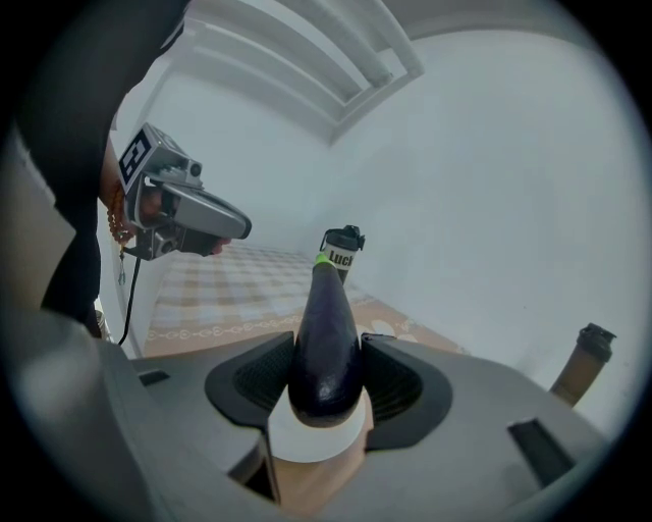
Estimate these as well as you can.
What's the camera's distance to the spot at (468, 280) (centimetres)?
Close to 35.2 centimetres.
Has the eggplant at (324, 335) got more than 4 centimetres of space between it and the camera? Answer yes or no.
yes
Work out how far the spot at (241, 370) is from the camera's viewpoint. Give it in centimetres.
It's about 5.4 centimetres away.
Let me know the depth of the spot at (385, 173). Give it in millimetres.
The spot at (385, 173) sits about 570 millimetres away.
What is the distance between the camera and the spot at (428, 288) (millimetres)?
Estimated at 435 millimetres.
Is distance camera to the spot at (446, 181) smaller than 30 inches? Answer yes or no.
yes
